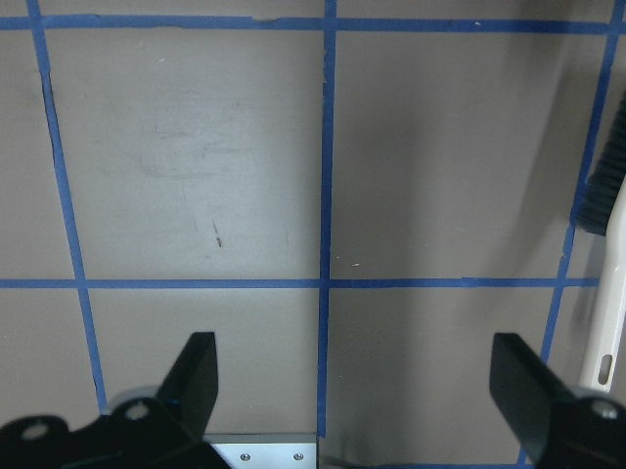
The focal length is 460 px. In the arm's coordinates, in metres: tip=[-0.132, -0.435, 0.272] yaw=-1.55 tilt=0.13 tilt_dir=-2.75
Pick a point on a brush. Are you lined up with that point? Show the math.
Brush: pixel (601, 215)
Spot straight below the gripper: (325, 180)
Gap right in the picture: about 0.246 m
Gap up in the picture: about -0.033 m
Picture right, in the arm's axes = (cos(yaw), sin(yaw)) = (cos(-1.55), sin(-1.55)) = (0.021, -1.000)
Picture up, in the arm's axes = (-sin(yaw), cos(yaw)) = (1.000, 0.021)
Move = gap right * picture right + gap up * picture up = 0.246 * (0.021, -1.000) + (-0.033) * (1.000, 0.021) = (-0.028, -0.247) m
New position = tip + move = (-0.132, -0.435) + (-0.028, -0.247) = (-0.160, -0.682) m
Distance to move = sqrt((-0.028)^2 + (-0.247)^2) = 0.249 m
Lined up (within 0.02 m)? 0.249 >= 0.02, so no
